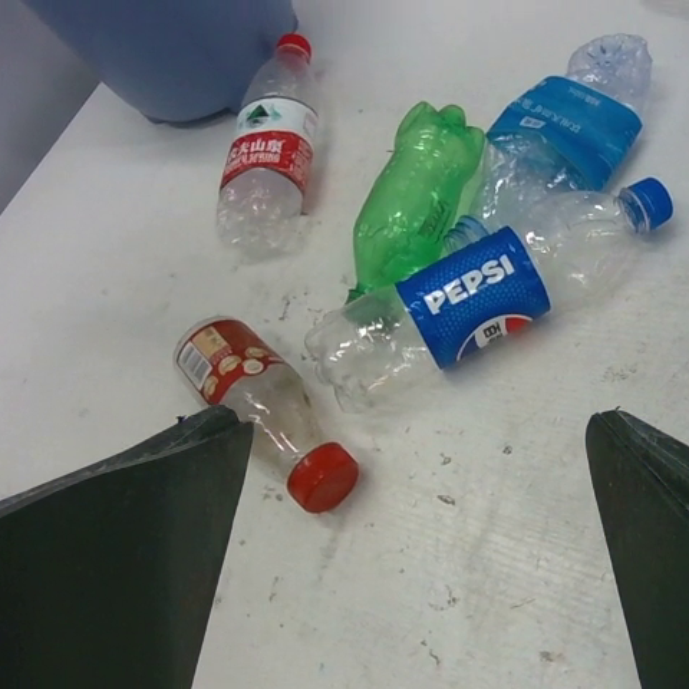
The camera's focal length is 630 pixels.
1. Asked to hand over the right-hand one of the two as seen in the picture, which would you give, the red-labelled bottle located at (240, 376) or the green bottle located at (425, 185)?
The green bottle.
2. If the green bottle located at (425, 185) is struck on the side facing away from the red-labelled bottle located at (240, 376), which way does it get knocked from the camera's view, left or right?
Left.
